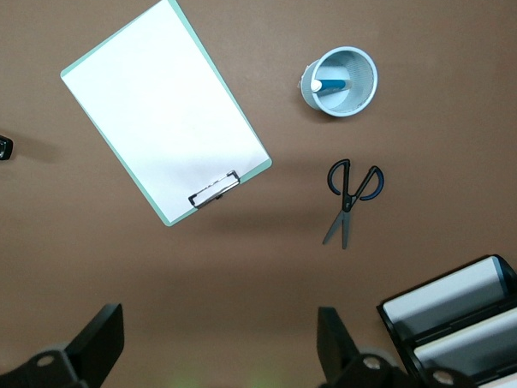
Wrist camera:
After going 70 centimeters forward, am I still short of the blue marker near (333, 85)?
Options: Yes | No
No
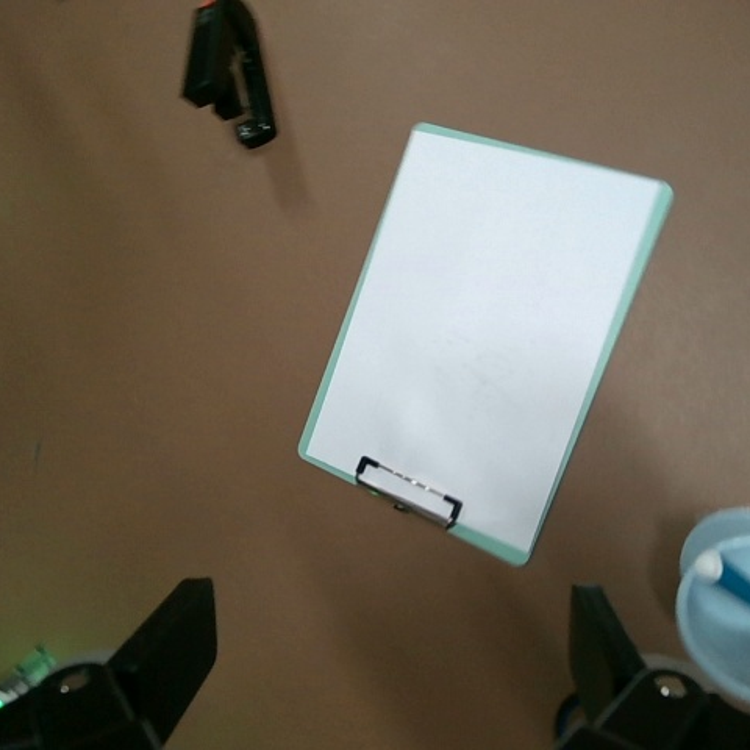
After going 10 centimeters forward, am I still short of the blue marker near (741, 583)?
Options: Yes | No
Yes
